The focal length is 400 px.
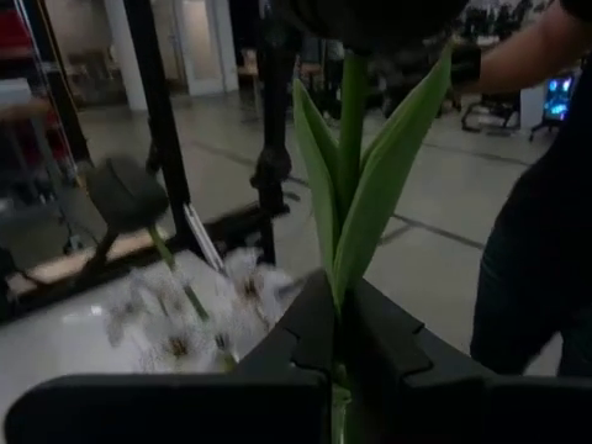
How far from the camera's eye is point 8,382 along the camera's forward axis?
1.884 feet

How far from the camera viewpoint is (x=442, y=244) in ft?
8.023

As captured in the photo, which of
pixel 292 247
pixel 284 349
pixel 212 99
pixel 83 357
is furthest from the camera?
pixel 212 99

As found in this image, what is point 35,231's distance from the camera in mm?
2971

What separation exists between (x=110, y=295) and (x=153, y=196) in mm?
631

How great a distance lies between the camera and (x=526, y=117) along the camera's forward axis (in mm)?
4188

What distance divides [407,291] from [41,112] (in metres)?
2.301

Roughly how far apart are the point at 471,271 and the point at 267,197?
5.203 feet

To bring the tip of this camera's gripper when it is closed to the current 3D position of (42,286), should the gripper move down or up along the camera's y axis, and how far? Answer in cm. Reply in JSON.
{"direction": "down", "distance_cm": 10.5}

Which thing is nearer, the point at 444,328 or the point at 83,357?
the point at 83,357

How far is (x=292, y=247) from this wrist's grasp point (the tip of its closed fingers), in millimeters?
2495

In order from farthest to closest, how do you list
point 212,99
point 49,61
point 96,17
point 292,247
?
point 212,99
point 96,17
point 49,61
point 292,247

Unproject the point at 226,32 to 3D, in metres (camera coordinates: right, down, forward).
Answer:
(-1.030, -2.806, 5.948)

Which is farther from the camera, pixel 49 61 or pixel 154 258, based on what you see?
pixel 49 61

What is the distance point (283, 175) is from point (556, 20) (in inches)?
24.58

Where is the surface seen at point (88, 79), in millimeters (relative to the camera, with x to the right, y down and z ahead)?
(-2725, -1868, 5287)

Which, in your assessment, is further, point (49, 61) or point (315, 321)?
point (49, 61)

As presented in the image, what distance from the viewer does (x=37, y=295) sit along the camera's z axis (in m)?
0.745

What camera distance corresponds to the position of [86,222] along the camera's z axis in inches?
123.42

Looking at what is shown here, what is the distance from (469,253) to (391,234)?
496 mm

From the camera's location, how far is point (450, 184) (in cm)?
329.6

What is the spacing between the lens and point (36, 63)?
3.633 m

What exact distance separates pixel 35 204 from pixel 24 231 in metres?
0.216

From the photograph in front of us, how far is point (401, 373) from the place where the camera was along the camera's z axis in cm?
6.0

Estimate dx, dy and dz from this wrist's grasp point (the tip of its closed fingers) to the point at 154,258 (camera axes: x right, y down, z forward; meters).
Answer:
(-0.314, 0.058, 0.750)

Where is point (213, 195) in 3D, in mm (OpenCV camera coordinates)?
(-693, -223, 3410)

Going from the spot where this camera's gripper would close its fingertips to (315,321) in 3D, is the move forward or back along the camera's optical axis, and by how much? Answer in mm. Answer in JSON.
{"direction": "back", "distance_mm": 33}
